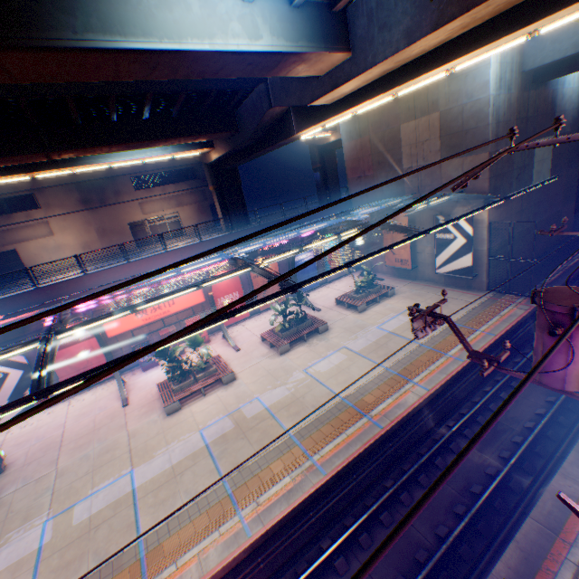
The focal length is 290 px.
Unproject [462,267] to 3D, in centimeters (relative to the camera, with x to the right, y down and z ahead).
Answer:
(1205, -154, 2014)

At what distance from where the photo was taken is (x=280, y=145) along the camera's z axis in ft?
67.3

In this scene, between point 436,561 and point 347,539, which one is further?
point 347,539

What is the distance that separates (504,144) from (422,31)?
519 inches

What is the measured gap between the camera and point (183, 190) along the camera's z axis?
128 feet

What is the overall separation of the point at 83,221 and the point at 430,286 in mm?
37689

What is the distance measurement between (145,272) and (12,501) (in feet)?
41.0

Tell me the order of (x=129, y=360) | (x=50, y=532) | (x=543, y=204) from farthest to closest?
(x=543, y=204) > (x=50, y=532) > (x=129, y=360)

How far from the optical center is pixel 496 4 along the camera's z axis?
772 cm

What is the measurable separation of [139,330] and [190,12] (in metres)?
17.7

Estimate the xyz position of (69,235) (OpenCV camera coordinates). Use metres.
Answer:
(-25.42, -6.21, 33.41)

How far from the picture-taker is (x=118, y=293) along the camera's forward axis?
42.5 feet

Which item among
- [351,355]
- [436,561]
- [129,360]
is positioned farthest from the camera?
[351,355]

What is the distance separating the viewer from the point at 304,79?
44.5 feet

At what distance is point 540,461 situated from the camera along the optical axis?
1041 centimetres

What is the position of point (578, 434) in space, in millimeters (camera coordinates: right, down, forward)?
(10749, 5400, 10766)

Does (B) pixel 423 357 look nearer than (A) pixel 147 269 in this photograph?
Yes

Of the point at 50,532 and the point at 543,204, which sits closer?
the point at 50,532

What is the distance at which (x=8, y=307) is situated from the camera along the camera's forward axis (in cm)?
1623

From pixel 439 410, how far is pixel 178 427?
12.2 meters

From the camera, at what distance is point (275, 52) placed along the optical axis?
9.63m

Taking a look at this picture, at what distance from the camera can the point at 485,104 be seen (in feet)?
54.4

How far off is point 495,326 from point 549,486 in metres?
9.53
